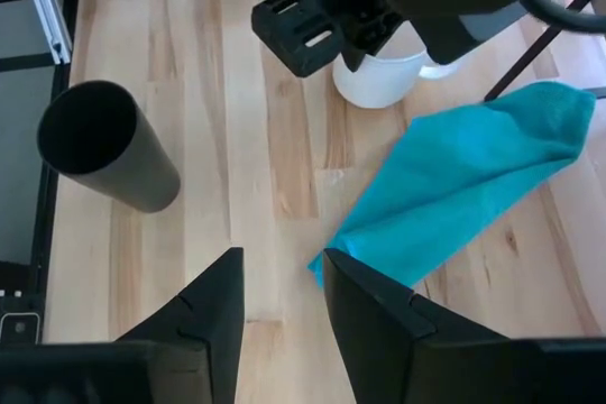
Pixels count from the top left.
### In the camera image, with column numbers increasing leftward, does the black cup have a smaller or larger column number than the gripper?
larger

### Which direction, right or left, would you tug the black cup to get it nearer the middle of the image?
right

